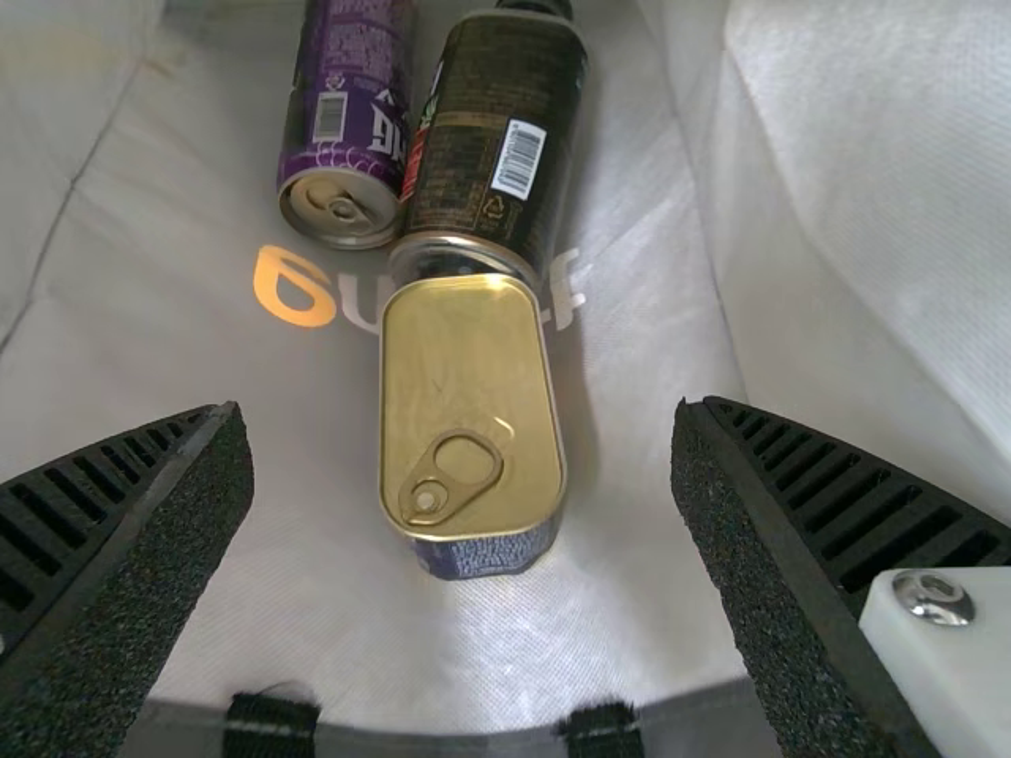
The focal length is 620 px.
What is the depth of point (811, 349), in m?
0.26
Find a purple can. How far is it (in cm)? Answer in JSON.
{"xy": [345, 133], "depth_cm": 25.3}
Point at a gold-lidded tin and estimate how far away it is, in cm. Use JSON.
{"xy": [471, 458], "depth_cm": 19.6}
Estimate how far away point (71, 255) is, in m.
0.28
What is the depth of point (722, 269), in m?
0.28
